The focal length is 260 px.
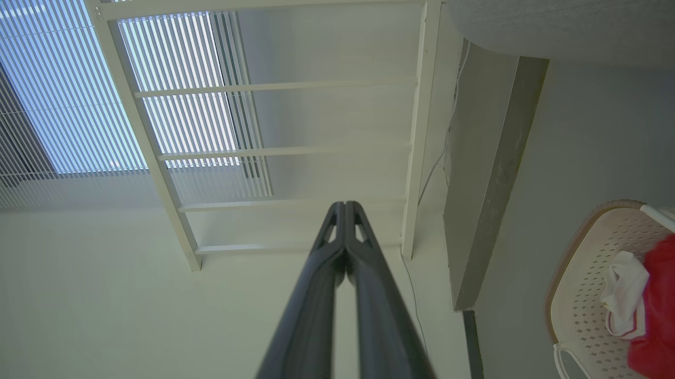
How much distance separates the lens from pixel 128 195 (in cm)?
115.6

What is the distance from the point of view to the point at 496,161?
0.677 meters

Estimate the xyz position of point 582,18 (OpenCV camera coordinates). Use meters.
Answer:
(0.175, -0.122, 0.173)

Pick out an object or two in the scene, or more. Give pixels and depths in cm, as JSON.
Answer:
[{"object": "laundry basket", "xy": [585, 263], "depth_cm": 37.9}]

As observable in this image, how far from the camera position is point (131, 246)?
1.110m

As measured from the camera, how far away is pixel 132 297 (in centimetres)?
103.3

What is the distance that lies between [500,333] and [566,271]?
0.542 m

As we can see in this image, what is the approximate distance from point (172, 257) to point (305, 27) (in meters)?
1.052

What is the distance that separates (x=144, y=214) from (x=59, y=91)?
1.891 ft

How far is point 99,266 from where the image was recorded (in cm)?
108.1

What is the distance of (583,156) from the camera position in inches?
19.33

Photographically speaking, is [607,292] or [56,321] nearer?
[607,292]

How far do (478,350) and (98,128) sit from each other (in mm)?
1726

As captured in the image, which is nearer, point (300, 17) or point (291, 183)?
point (300, 17)

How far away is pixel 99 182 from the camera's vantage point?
1.144 m

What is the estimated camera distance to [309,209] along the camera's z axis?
3.638 feet

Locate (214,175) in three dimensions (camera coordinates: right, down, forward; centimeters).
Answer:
(-49.2, -5.2, 103.7)
